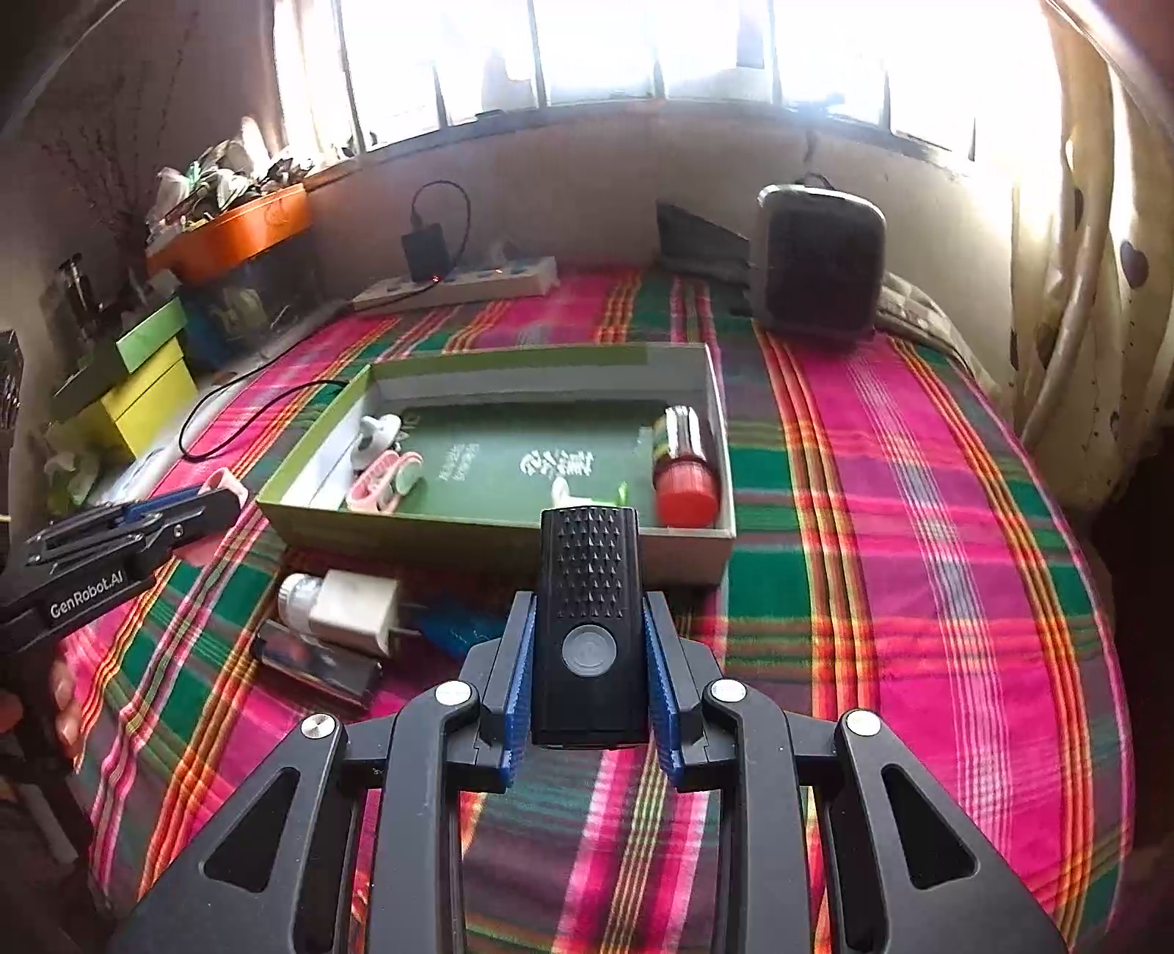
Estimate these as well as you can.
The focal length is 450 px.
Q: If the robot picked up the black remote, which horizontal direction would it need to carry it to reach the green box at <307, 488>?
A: left
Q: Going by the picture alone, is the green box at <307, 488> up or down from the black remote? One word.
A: up
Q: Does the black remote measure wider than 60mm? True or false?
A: False.
